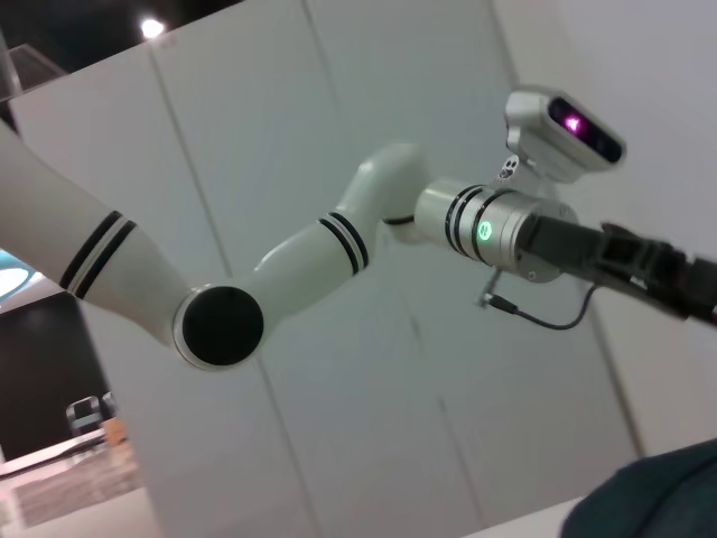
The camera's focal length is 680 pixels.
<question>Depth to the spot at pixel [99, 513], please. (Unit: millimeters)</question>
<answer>3700 mm.</answer>
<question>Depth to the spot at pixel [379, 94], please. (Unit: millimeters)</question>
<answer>1450 mm.</answer>
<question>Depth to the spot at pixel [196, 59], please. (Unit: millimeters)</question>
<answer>1498 mm.</answer>
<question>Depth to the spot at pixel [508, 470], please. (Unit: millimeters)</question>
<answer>1435 mm.</answer>
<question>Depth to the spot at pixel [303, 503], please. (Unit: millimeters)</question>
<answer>1481 mm.</answer>
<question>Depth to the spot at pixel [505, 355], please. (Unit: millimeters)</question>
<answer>1427 mm.</answer>
